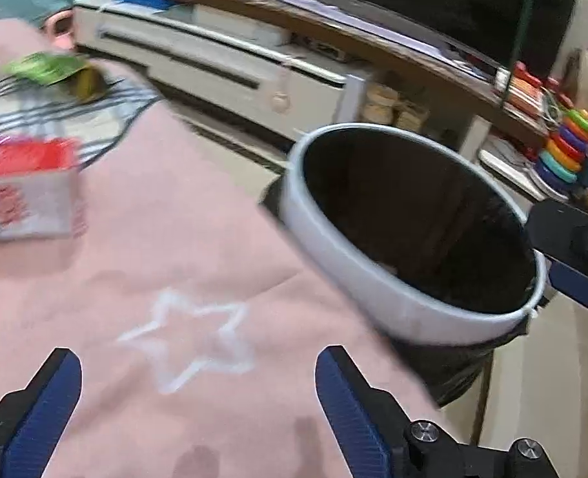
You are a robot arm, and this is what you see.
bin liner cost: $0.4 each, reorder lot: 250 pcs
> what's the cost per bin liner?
Each bin liner costs $0.4.
> Need depth of point <477, 11> from the camera. I need it in inches.
35.3 in
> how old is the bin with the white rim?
Can't tell its age from a photo.
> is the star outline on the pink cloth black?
No, the star outline is white.
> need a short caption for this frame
Gripper over pink cloth beside a bin
> Depth estimate for the point located at <46, 67>, please. I need it in inches.
11.3 in
